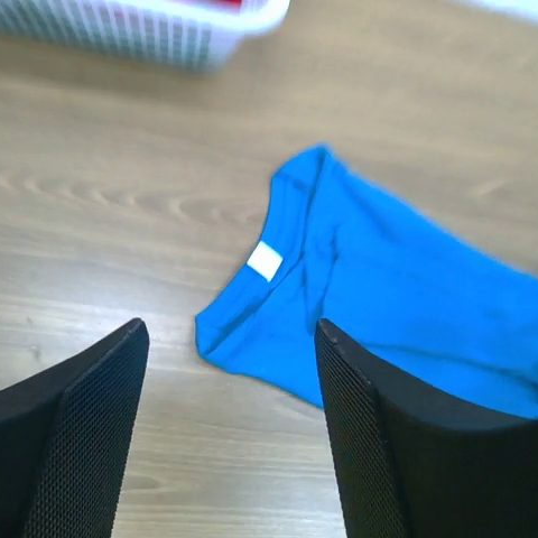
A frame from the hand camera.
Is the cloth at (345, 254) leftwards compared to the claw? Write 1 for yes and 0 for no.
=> 0
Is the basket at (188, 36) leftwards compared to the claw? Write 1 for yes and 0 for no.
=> 1
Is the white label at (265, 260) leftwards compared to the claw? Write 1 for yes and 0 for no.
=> 0
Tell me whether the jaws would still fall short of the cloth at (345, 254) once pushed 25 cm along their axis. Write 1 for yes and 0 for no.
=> 0
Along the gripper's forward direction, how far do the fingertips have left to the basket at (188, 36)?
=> About 0.261 m along the axis.
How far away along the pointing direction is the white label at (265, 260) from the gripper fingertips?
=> Something like 0.160 m.
